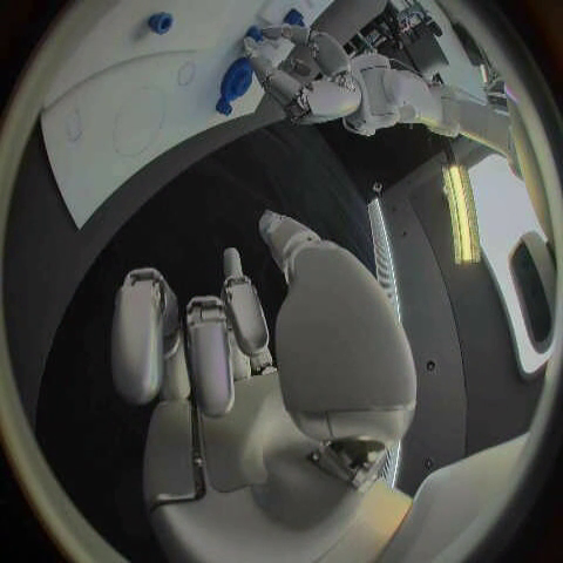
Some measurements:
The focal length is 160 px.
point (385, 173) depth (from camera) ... 2.1 m
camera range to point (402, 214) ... 1.9 m
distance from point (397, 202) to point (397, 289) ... 1.3 m
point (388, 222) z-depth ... 2.1 m
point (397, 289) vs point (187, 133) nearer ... point (187, 133)
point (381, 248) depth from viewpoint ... 2.0 m
